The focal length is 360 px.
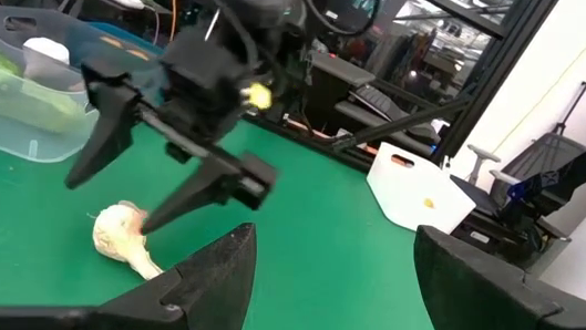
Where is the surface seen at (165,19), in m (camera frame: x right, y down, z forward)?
(-0.899, -1.025, 2.580)

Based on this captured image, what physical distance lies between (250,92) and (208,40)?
1.92 inches

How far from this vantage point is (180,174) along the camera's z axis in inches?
18.05

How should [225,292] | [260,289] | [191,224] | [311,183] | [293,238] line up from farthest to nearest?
[311,183] > [293,238] > [191,224] > [260,289] > [225,292]

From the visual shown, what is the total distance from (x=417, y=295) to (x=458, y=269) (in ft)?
1.330

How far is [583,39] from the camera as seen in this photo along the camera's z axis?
9.163ft

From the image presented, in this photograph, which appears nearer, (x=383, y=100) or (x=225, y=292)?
(x=225, y=292)

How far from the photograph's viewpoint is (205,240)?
1.191 ft

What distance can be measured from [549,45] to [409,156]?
2950 mm

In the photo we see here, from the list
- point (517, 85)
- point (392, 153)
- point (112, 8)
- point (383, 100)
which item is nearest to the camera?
point (392, 153)

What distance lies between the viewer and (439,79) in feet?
11.623

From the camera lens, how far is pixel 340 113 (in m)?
1.086

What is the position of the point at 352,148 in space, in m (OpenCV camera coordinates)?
(0.139, -0.036, 0.836)

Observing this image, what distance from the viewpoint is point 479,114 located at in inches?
29.51

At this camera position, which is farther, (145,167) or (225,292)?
(145,167)

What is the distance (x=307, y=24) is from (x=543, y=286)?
27.9 centimetres

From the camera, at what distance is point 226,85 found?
272 mm

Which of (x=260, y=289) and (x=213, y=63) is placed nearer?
(x=213, y=63)

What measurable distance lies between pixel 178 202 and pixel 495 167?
125.29 inches

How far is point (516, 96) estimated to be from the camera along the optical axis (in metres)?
3.036

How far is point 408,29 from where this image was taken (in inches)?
134.77

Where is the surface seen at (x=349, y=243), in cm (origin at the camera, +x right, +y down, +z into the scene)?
(7.7, 10.7, 48.4)

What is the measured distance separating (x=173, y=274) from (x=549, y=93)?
3.635m
